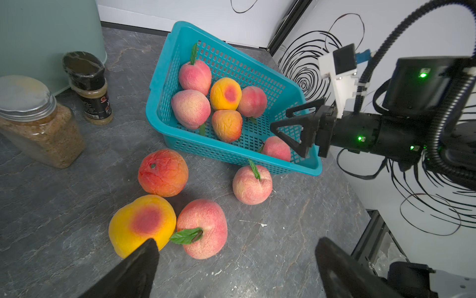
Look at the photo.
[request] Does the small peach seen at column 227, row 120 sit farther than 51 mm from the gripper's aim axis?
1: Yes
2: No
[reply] 2: No
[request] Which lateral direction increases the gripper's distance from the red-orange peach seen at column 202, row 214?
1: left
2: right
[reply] 2: right
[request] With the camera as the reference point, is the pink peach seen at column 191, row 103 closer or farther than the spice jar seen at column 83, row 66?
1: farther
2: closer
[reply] 1: farther
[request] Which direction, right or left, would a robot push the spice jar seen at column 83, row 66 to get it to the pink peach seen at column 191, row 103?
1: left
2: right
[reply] 2: right
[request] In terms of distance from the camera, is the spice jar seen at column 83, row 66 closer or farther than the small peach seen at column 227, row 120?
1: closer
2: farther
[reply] 1: closer
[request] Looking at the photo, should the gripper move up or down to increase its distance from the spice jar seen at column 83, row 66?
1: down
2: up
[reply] 1: down
